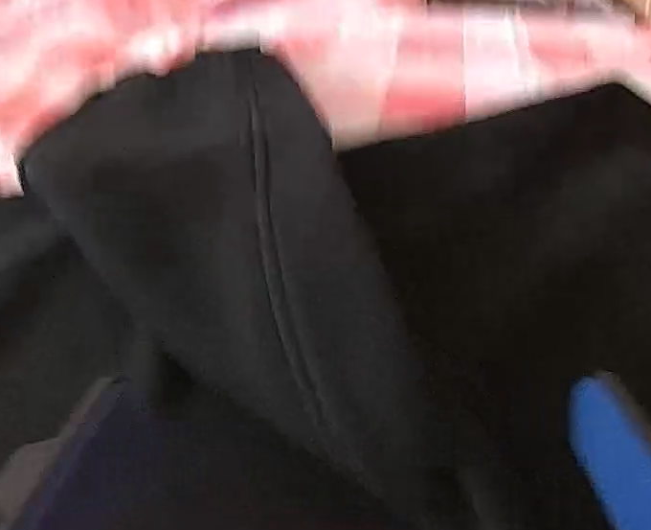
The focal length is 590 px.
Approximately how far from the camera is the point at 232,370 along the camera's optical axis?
0.20 m

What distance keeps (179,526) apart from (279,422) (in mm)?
49

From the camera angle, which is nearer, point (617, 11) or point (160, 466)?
point (160, 466)

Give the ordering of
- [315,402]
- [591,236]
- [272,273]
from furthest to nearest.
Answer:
[591,236]
[272,273]
[315,402]

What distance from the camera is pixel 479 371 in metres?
0.20

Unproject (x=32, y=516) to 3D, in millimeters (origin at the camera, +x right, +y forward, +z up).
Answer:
(-42, 72, -36)

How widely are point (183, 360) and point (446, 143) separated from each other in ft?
0.56

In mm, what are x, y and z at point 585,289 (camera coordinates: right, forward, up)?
(105, 224, -11)

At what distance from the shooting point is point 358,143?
0.990ft

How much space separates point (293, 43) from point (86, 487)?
44.9 cm

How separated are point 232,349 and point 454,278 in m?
0.09

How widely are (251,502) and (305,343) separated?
0.182 ft

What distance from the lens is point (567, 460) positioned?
172 millimetres

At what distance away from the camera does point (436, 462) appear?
0.17m

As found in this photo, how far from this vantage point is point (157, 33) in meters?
0.56

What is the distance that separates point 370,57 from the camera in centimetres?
43.8

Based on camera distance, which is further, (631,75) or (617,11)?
(617,11)

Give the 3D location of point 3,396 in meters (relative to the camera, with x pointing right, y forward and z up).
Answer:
(-0.136, 0.219, -0.057)

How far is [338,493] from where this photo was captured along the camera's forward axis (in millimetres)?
180

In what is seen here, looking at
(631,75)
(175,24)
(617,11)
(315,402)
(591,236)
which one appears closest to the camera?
(315,402)

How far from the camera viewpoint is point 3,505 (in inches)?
2.81

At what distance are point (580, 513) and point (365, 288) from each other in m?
0.10

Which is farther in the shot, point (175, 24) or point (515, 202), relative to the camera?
point (175, 24)
